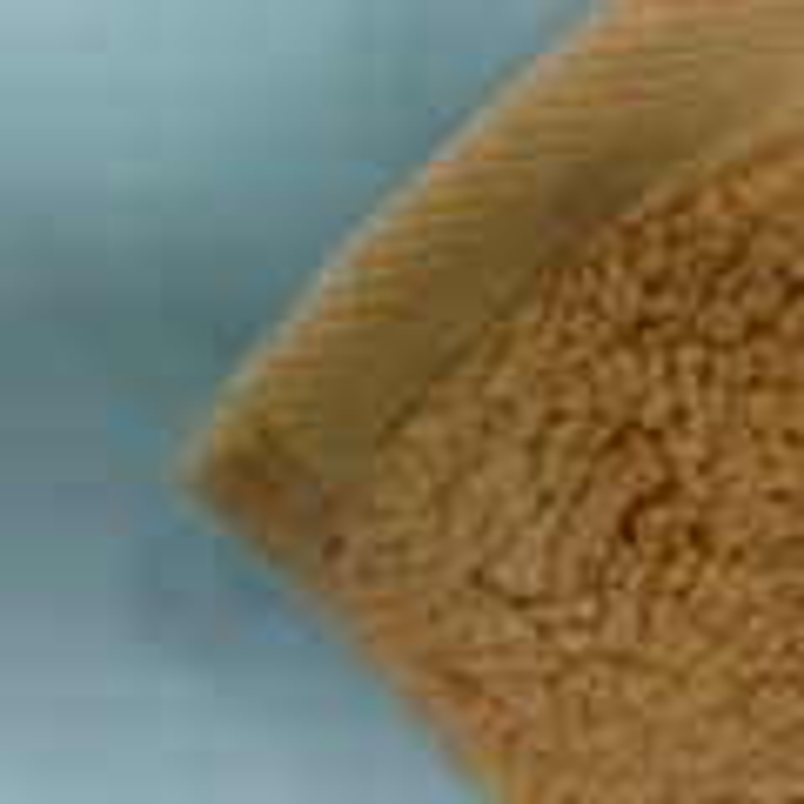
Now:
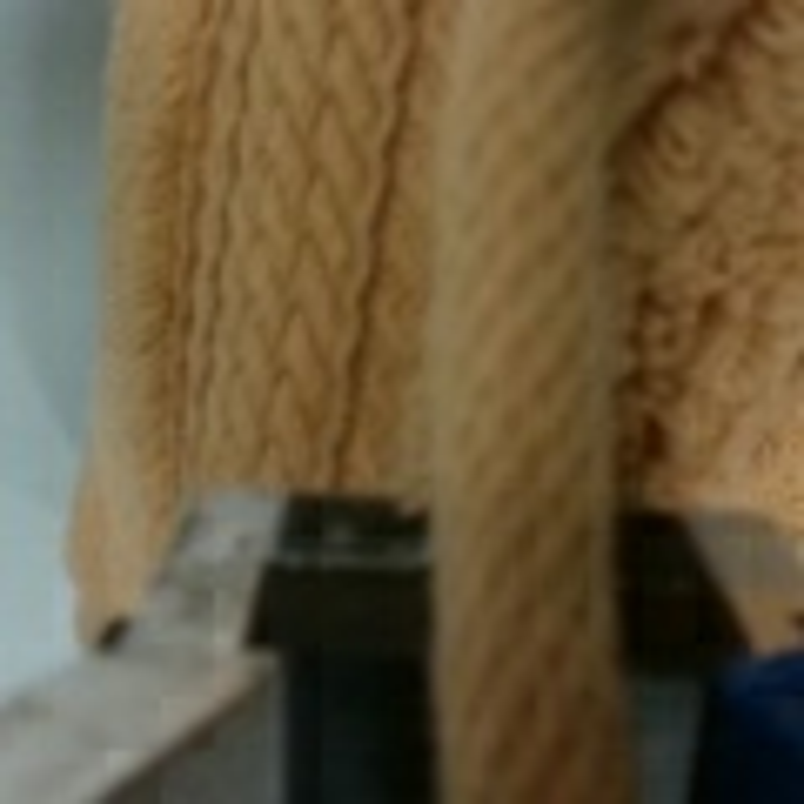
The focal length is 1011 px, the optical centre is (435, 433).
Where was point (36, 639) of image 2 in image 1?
out of view
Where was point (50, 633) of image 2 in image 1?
out of view
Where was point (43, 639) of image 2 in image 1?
out of view
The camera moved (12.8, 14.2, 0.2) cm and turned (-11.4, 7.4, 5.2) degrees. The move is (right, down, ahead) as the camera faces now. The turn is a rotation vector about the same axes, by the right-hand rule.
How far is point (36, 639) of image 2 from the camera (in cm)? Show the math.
Match in image 1: out of view, so can't triangulate
Depth ≈ 21.9 cm
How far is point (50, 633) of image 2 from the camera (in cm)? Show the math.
Match in image 1: out of view, so can't triangulate
Depth ≈ 22.0 cm
